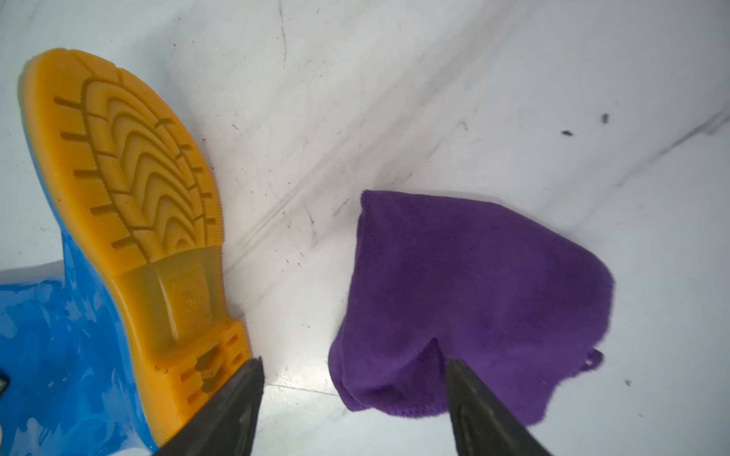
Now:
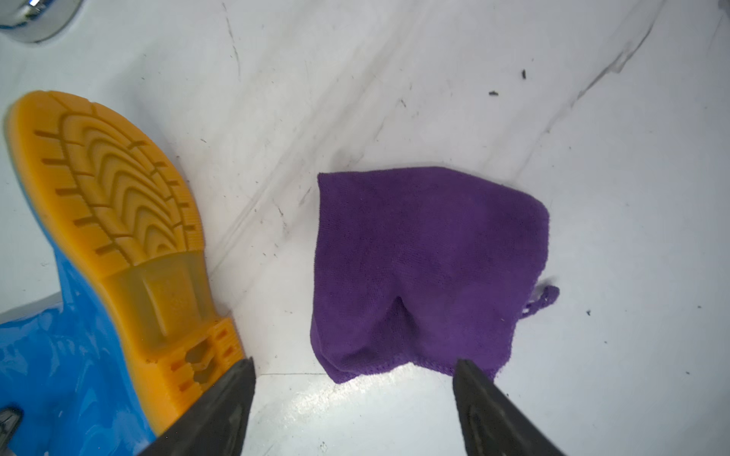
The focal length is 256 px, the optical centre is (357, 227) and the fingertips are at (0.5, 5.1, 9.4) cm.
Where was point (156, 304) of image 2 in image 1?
[169, 305]
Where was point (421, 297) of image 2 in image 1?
[467, 352]
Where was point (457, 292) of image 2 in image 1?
[508, 352]
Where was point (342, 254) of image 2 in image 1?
[381, 284]
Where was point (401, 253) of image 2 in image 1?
[450, 299]
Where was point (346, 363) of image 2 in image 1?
[368, 398]
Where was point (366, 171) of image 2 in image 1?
[413, 194]
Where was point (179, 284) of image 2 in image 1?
[194, 283]
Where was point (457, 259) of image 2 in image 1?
[510, 316]
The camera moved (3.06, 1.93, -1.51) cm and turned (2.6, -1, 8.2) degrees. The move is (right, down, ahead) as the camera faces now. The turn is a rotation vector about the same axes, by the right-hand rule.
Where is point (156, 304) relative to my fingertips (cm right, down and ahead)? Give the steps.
In image 1: (169, 305)
Lens distortion: small
Without the rotation = (169, 305) rotated by (-2.6, 1, -8.2) degrees = (186, 343)
Parallax in y = 343 − 304 = 39 px
Pixels from centre = 343 − 227 = 116 px
Depth = (focal length × move down − pixels from centre × move ahead) ÷ parallax = (256 × 1.93 − 116 × (-1.51)) ÷ 39 = (494.08 − (-175.16)) ÷ 39 = 669.24 ÷ 39 = 17.2 cm
Right of the camera ≈ -13.5 cm
Down from the camera ≈ 4.9 cm
Offset = (right, down, depth) − fingertips = (-13.5, 4.9, 17.2) − (0.5, 5.1, 9.4) = (-14.0, -0.2, 7.8) cm
Would the fingertips close on that exact spot? no
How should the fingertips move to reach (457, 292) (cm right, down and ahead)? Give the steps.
In image 1: (508, 352)
Lens distortion: small
Without the rotation = (508, 352) rotated by (-2.6, 1, -8.2) degrees = (535, 344)
Parallax in x = 535 − 457 = 78 px
Pixels from centre = 535 − 357 = 178 px
Depth = (focal length × move right − pixels from centre × move ahead) ÷ parallax = (256 × 3.06 − 178 × (-1.51)) ÷ 78 = (783.36 − (-268.78)) ÷ 78 = 1052.14 ÷ 78 = 13.5 cm
Right of the camera ≈ 5.3 cm
Down from the camera ≈ 3.2 cm
Offset = (right, down, depth) − fingertips = (5.3, 3.2, 13.5) − (0.5, 5.1, 9.4) = (4.8, -1.9, 4.1) cm
Would the fingertips close on that exact spot? no
